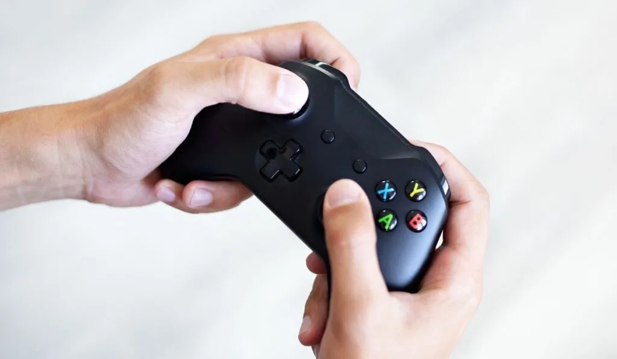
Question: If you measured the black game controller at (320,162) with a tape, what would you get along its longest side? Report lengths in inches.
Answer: 5.8

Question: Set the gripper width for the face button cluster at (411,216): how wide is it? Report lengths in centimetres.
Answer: 3.3

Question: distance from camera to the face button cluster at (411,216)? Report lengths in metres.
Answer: 0.524

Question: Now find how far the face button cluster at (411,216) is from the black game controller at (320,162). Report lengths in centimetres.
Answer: 5.9

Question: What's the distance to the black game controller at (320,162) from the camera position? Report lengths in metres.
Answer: 0.541

